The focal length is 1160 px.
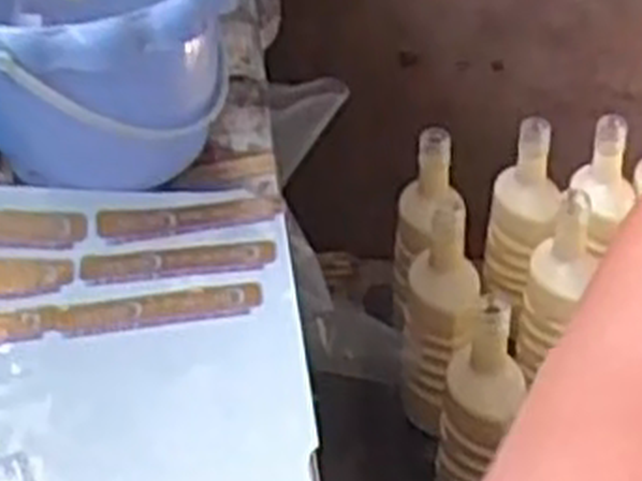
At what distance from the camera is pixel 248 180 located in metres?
0.618

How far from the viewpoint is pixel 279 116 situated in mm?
942

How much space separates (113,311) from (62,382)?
0.044 meters

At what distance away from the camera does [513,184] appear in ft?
3.898

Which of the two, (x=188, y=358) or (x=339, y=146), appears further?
(x=339, y=146)

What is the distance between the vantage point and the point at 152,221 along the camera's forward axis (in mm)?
593

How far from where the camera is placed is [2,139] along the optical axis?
596 mm

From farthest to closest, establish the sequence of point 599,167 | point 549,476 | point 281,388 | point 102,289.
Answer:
point 599,167, point 102,289, point 281,388, point 549,476

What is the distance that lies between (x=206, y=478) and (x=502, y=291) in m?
0.830

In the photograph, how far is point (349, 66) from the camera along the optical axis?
1.393 metres

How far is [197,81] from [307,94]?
1.210 ft

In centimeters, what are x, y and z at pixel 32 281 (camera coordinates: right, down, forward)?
(-13.4, 1.9, 56.5)

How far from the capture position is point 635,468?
0.242m

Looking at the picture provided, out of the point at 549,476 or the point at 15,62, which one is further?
the point at 15,62

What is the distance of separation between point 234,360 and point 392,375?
1.927ft

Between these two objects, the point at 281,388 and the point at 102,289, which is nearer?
the point at 281,388

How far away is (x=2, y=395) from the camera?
51.2 cm

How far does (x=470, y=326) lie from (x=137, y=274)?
0.564 metres

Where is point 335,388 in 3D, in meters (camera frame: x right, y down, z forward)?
(0.015, 0.135, 1.070)

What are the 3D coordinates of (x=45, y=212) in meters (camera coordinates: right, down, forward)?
(-0.135, -0.014, 0.591)

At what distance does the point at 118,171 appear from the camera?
23.14 inches

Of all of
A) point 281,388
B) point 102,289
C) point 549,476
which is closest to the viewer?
point 549,476

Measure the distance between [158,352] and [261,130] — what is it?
172mm
